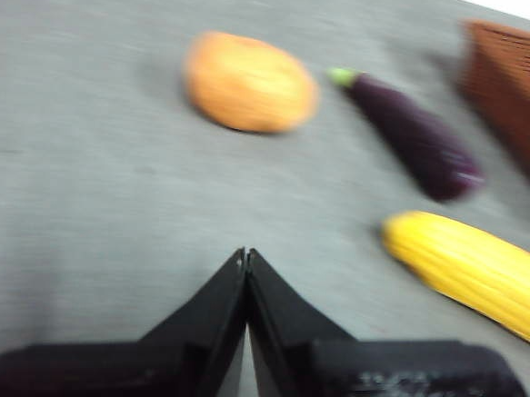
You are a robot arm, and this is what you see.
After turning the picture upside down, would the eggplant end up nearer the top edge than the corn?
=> no
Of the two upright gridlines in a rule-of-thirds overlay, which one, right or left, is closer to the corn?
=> right
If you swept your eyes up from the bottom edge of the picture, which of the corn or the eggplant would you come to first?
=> the corn
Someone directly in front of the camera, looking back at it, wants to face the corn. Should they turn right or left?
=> left
